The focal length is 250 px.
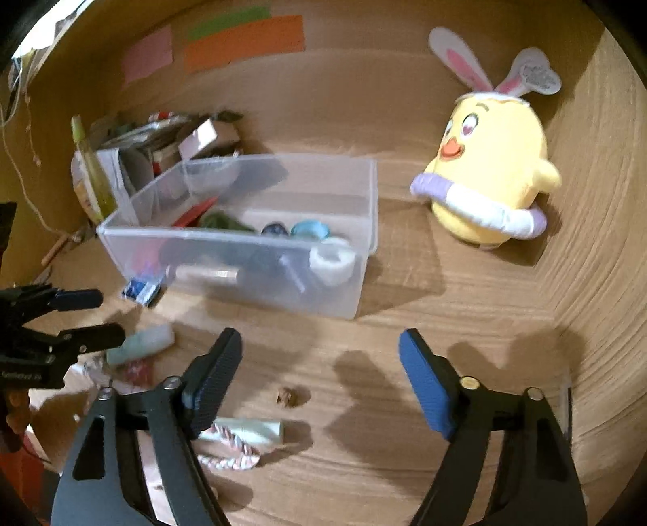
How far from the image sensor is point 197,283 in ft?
0.660

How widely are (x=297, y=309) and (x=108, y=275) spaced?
0.260 metres

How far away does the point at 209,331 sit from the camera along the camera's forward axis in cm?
18.5

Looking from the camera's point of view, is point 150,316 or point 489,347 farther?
point 150,316

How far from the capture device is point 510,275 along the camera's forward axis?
0.215m

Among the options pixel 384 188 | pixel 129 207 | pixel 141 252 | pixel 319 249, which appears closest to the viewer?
pixel 319 249

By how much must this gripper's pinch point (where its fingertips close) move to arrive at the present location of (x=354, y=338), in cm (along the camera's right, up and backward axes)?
(2.5, -1.5, -4.9)

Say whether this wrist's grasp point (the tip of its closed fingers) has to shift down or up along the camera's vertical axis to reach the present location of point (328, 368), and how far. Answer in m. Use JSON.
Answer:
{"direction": "down", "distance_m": 0.032}

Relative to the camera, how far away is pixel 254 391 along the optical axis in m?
0.150

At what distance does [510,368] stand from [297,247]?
0.189 m

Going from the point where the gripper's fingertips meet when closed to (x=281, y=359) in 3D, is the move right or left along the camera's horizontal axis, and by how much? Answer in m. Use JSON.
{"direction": "left", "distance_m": 0.028}

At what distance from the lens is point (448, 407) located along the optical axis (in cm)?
6.2

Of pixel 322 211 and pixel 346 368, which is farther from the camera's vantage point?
pixel 322 211

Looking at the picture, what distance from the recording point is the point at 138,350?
0.154 metres

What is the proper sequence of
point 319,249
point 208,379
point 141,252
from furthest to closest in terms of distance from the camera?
point 141,252
point 319,249
point 208,379

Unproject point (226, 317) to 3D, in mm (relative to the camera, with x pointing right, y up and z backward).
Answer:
(-77, -40, -196)

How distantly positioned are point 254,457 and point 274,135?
398 millimetres

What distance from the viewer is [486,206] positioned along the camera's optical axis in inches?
6.75

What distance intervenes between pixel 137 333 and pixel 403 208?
1.087ft

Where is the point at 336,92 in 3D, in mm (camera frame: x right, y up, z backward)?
(25, 246, -285)

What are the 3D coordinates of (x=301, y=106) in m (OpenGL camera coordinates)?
(-0.025, 0.237, -0.309)

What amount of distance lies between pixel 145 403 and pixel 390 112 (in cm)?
38.1

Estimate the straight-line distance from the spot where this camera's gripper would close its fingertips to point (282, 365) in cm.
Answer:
5.4

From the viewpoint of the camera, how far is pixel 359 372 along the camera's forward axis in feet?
0.520

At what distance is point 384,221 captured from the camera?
291 millimetres

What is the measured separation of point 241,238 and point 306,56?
0.296 metres

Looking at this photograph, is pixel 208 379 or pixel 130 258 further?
pixel 130 258
